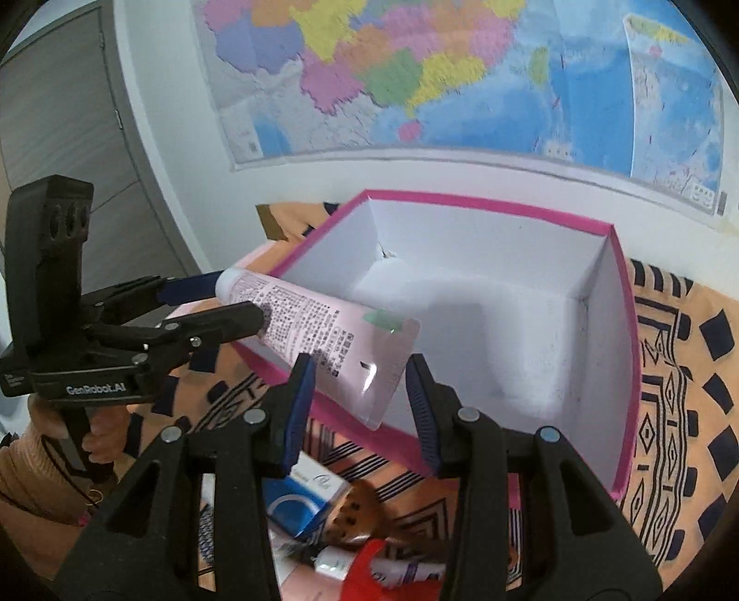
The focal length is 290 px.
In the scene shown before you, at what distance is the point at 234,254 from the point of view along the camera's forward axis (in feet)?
3.261

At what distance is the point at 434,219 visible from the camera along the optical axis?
31.1 cm

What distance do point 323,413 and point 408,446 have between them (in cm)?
8.2

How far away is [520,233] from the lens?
256 millimetres

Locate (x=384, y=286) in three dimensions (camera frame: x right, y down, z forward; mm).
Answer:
(32, -5, 354)

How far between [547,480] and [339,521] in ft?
0.571

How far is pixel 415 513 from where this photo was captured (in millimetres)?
159

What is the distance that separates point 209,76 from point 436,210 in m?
0.625

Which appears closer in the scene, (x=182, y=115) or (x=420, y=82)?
(x=420, y=82)

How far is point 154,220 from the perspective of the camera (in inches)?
41.77

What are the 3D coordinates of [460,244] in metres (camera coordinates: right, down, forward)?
(0.118, -0.053, 0.312)

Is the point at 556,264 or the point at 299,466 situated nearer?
the point at 299,466

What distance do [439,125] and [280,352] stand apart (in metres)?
0.304

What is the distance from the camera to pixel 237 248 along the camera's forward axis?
0.937 metres

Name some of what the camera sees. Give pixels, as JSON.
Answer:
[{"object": "small tube", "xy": [336, 561]}, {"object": "box", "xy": [619, 370]}]

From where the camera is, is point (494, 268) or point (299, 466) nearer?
point (299, 466)

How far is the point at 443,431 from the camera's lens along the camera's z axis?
0.072 m

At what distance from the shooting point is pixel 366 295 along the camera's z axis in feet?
1.149
